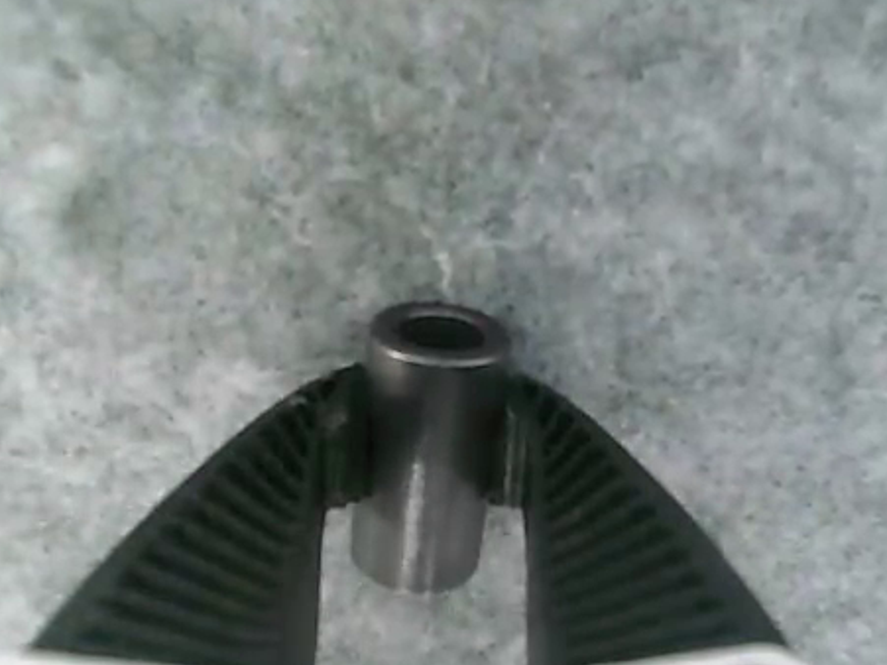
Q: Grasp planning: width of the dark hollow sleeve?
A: 1.8 cm
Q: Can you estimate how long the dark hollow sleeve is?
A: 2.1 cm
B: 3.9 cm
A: B
